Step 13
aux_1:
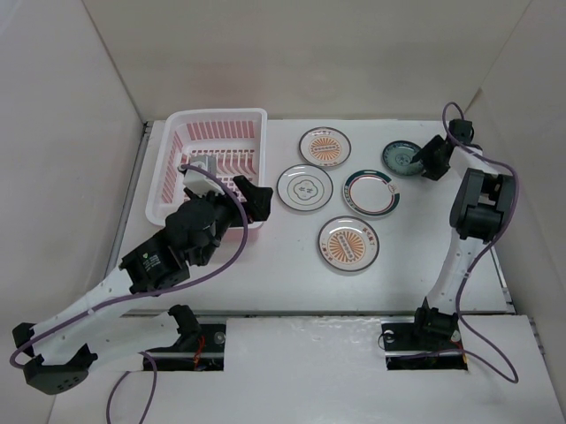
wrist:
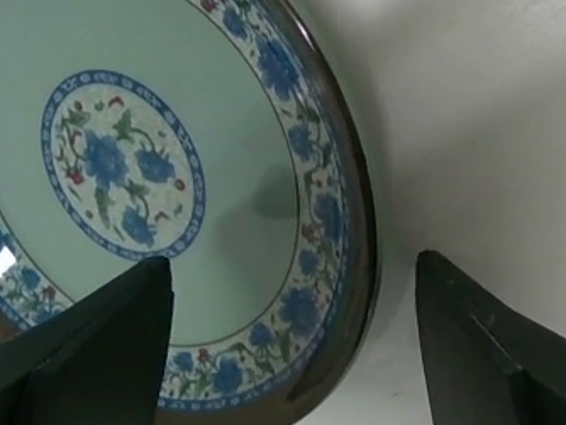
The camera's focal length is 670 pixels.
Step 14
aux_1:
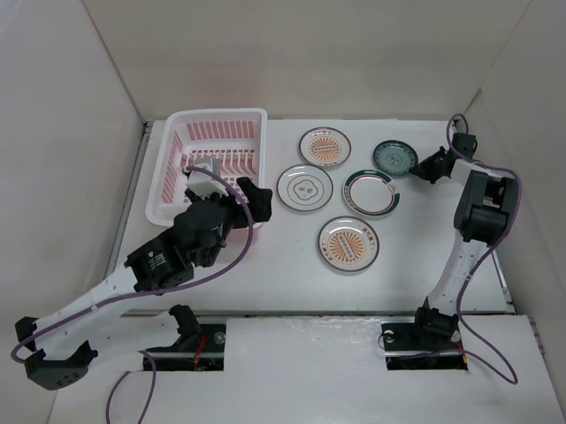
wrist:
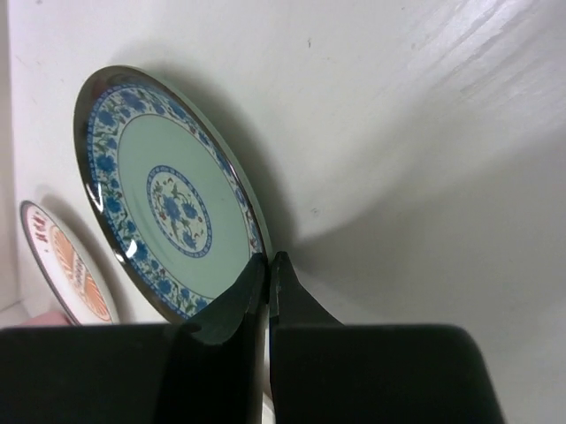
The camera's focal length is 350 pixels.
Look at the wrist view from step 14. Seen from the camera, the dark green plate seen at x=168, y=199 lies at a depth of 18.8 centimetres.
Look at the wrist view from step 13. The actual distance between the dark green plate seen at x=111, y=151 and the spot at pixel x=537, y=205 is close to 10.7 centimetres.
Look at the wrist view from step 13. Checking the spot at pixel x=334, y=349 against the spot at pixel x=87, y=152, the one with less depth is the spot at pixel x=334, y=349.
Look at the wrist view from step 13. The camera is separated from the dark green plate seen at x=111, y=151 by 17.7 centimetres.
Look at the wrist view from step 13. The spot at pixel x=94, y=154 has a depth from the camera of 18.0 centimetres.
